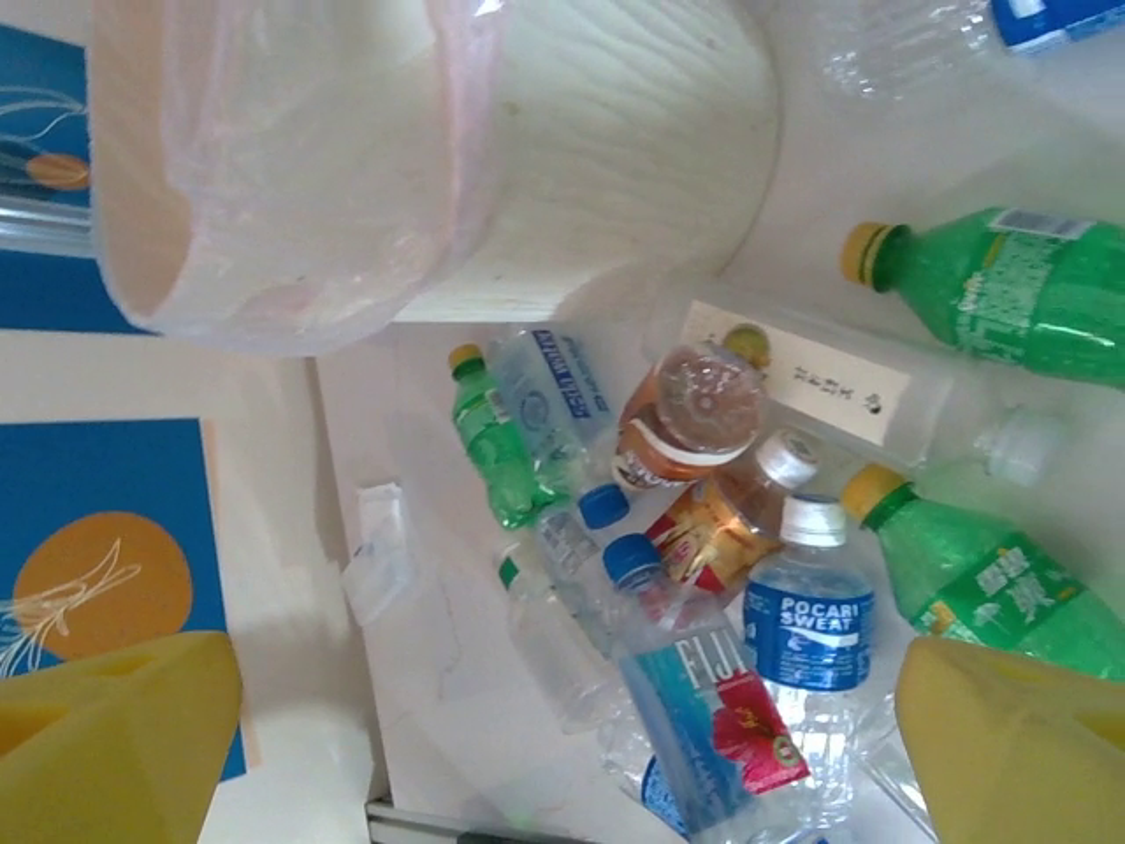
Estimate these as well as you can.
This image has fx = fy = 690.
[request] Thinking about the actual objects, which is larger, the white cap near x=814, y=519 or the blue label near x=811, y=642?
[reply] the blue label
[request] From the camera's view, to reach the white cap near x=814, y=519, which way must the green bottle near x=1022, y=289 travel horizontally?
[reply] left
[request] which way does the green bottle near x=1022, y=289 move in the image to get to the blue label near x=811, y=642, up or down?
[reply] down
